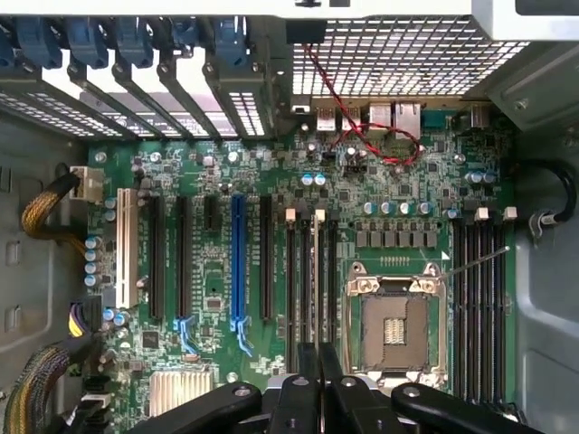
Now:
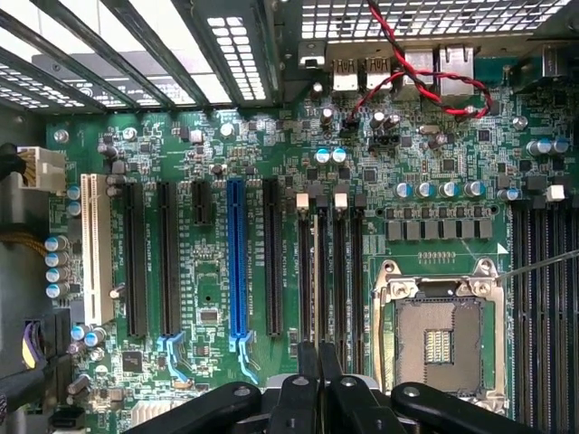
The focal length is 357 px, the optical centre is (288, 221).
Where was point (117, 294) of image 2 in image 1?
[142, 284]
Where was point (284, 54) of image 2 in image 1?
[279, 103]
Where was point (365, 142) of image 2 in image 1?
[341, 170]
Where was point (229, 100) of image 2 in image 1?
[235, 134]
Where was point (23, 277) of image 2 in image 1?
[67, 268]
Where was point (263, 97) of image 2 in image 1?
[262, 133]
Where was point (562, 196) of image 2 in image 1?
[487, 216]
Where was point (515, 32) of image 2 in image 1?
[448, 95]
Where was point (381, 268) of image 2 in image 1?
[351, 268]
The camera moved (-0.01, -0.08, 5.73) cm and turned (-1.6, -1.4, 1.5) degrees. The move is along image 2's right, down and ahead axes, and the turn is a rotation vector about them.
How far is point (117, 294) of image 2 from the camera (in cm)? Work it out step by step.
In image 1: (142, 284)
Lens distortion: small
Corrected for the turn = (142, 284) rotated by (1.6, 1.4, -1.5) degrees = (154, 277)
Disparity in x = 154 - 117 = 37 px
Pixels from centre = 154 - 288 = -134 px
Depth = (focal length · move right - pixels from centre · move ahead) / disparity = (357 · (-0.01) - (-134) · 5.73) / 37 = (-3.57 - (-767.82)) / 37 = 764.25 / 37 = 20.7 cm
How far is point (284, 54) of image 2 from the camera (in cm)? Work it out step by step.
In image 1: (279, 103)
Lens distortion: small
Corrected for the turn = (279, 103) rotated by (1.6, 1.4, -1.5) degrees = (284, 92)
Disparity in y = 92 - 54 = 38 px
Pixels from centre = 92 - 221 = -129 px
Depth = (focal length · move down - pixels from centre · move ahead) / disparity = (357 · (-0.08) - (-129) · 5.73) / 38 = (-28.56 - (-739.17)) / 38 = 710.61 / 38 = 18.7 cm
